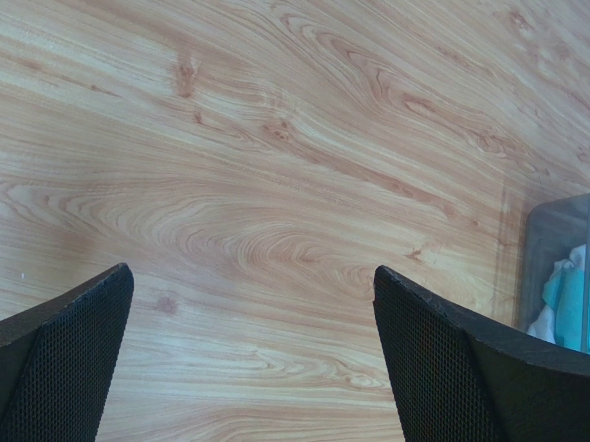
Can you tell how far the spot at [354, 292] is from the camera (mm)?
From the lens, the spot at [354, 292] is about 393mm away.

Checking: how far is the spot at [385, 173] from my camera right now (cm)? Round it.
In camera coordinates, the spot at [385, 173] has a depth of 42cm.

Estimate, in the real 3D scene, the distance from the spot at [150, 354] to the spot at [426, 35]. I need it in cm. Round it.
The spot at [426, 35] lies at a distance from the spot at [150, 354] of about 43cm.

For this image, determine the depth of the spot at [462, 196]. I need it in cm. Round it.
The depth of the spot at [462, 196] is 49cm.

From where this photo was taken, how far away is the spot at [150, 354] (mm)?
Relative to the camera, the spot at [150, 354] sits at a depth of 282mm.

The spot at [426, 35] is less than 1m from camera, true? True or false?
true

